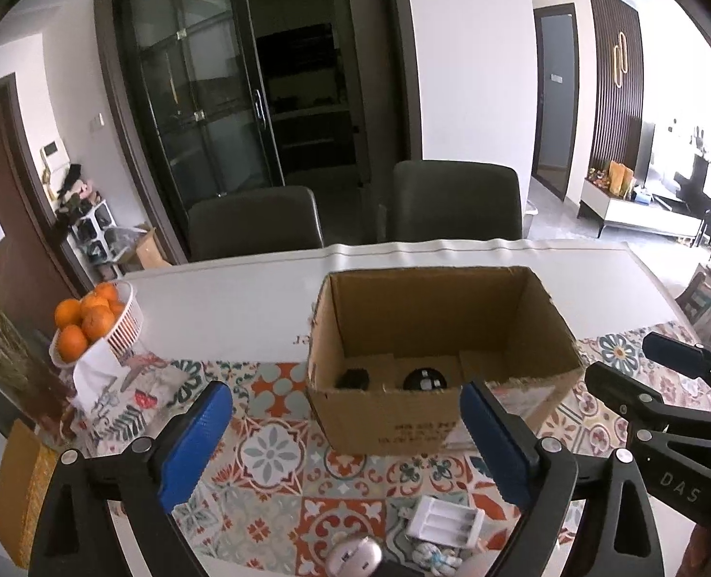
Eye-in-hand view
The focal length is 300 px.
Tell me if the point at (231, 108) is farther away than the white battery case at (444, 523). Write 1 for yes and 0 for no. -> 1
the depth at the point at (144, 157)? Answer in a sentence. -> Relative to the camera, the point at (144, 157) sits at a depth of 50.2 inches.
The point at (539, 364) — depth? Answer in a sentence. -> From the lens, the point at (539, 364) is about 10.6 inches away.
